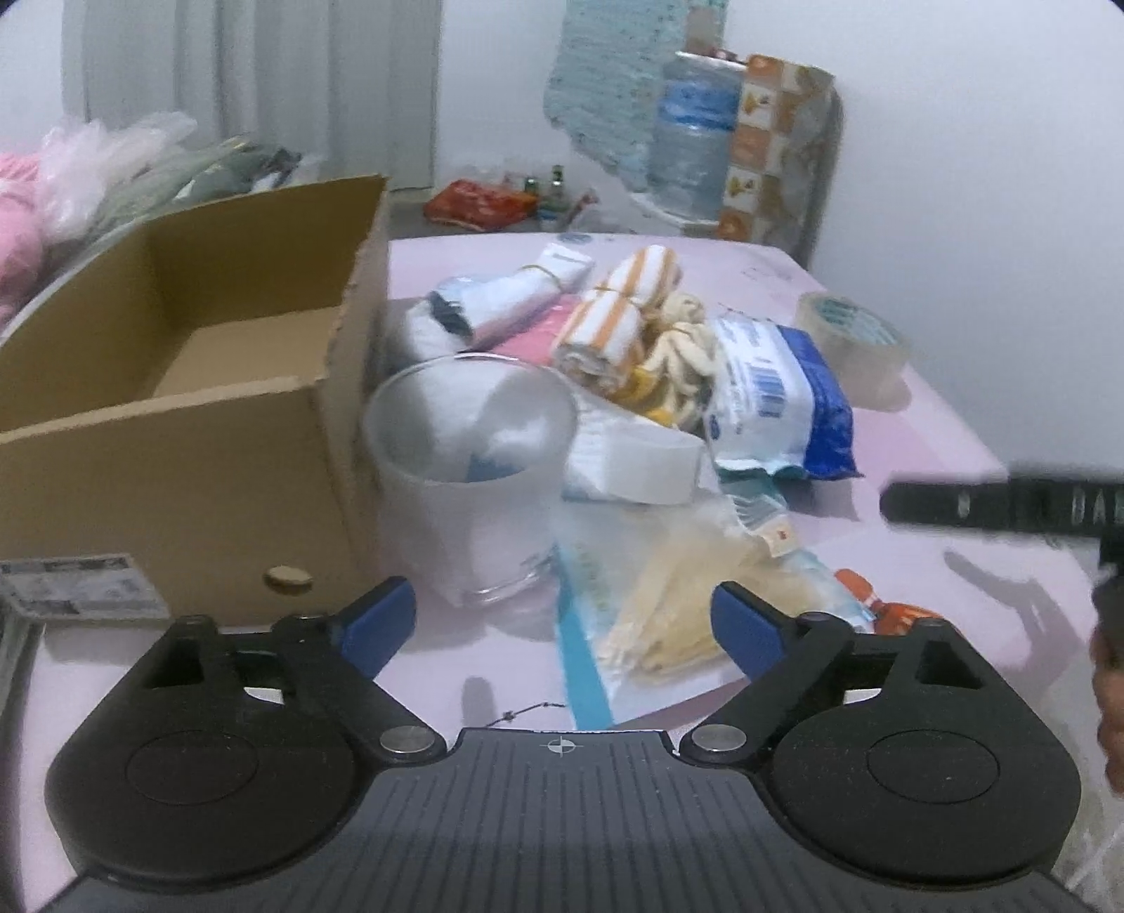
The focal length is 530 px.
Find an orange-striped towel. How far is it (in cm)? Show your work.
Position in the image: (598, 347)
Endpoints: (569, 319), (637, 361)
Size in pixels = sqrt((637 - 569)**2 + (361 - 319)**2) = 80 px
Physical size ~ 4.2 cm
Depth = focal length * physical size / size in pixels = 530 * 4.2 / 80 = 27.8 cm
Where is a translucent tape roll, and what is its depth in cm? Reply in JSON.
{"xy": [860, 347], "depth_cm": 32.8}
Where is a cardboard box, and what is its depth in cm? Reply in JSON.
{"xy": [111, 458], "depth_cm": 11.6}
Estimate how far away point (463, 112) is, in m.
2.127
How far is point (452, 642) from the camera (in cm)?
19.5
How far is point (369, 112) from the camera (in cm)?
210.1
